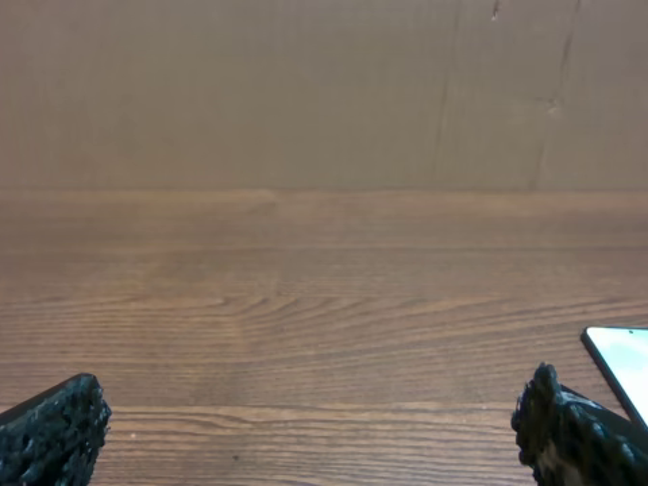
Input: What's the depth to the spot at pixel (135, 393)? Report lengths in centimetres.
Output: 30.6 centimetres
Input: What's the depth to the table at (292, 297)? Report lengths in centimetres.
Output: 40.5 centimetres
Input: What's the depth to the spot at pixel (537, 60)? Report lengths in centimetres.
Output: 55.1 centimetres
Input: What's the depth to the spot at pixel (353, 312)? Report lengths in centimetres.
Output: 38.8 centimetres
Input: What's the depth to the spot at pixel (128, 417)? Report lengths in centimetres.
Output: 28.9 centimetres
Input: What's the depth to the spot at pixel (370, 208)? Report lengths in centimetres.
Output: 57.1 centimetres
